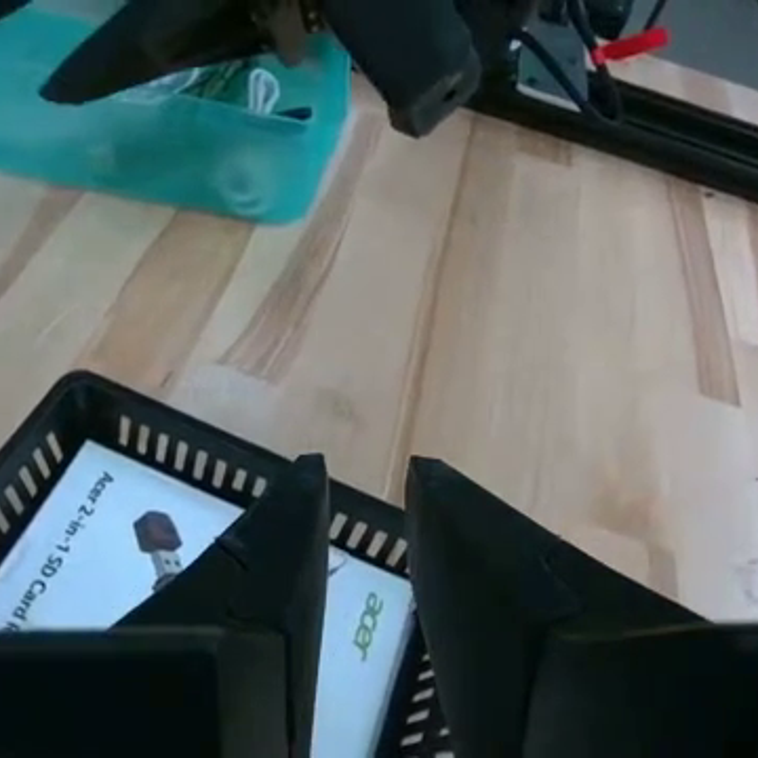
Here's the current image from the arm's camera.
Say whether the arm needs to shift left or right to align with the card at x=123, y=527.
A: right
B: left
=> B
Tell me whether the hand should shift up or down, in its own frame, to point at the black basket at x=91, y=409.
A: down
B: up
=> A
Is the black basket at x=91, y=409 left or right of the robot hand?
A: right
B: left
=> B
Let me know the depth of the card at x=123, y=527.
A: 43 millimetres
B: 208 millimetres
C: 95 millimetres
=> B
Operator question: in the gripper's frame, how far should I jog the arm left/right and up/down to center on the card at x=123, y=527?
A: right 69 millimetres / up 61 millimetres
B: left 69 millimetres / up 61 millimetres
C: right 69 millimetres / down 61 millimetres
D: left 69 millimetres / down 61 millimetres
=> D
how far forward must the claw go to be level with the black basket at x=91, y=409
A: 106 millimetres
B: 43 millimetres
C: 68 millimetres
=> A
